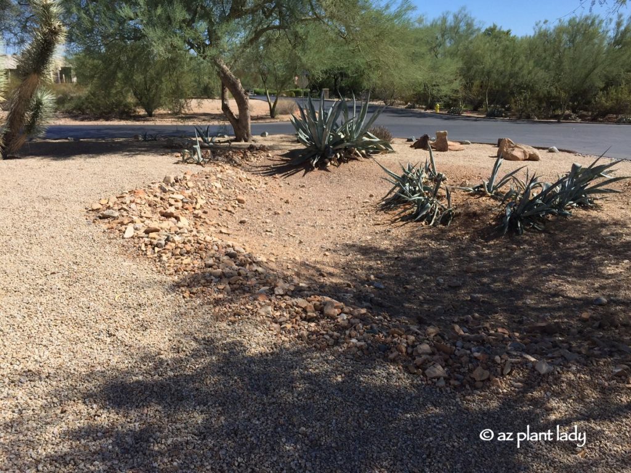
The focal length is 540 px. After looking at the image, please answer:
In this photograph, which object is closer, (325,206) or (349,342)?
(349,342)

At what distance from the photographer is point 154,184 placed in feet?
28.2

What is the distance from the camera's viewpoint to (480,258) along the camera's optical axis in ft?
20.8

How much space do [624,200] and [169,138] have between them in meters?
11.0

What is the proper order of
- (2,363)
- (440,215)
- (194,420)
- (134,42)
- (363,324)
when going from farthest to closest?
(134,42)
(440,215)
(363,324)
(2,363)
(194,420)

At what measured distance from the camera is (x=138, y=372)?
11.1ft

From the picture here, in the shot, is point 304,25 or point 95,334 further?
point 304,25

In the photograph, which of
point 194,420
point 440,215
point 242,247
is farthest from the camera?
point 440,215

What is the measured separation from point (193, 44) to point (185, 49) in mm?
514

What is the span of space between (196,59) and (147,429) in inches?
395

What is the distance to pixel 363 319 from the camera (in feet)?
13.8

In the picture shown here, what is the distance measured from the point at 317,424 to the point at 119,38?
419 inches

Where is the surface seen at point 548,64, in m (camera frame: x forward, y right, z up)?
(33.91, 14.53, 10.72)

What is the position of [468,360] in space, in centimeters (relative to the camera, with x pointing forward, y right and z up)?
(359, 101, -82)

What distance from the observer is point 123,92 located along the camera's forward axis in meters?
25.8

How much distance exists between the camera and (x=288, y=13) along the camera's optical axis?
480 inches

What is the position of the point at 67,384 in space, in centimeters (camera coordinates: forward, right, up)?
(325, -148, -88)

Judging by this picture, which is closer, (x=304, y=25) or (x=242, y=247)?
(x=242, y=247)

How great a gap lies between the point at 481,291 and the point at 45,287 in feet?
13.1

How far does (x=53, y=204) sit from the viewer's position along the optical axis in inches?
279

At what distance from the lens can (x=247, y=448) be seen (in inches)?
107

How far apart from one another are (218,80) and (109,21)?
32.0 feet

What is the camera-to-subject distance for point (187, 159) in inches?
433
